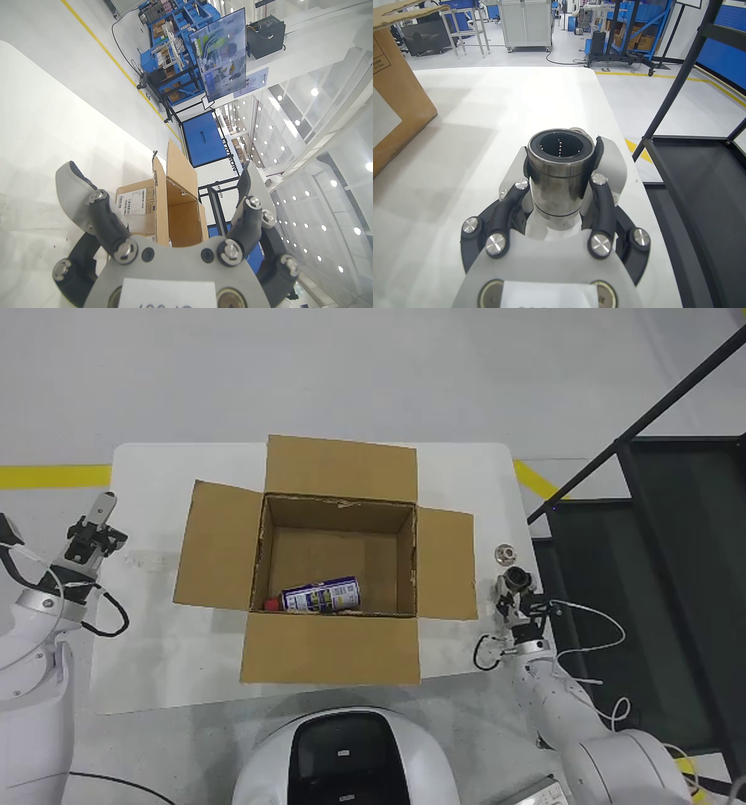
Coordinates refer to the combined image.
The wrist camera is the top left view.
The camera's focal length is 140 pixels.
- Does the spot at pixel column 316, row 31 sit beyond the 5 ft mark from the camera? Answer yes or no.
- Yes
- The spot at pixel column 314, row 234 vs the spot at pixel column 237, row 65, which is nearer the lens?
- The spot at pixel column 237, row 65
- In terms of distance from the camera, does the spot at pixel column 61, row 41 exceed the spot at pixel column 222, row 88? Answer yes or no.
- No
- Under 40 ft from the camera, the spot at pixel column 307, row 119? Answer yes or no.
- Yes
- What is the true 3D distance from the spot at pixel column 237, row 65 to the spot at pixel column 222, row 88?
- 1.6 ft
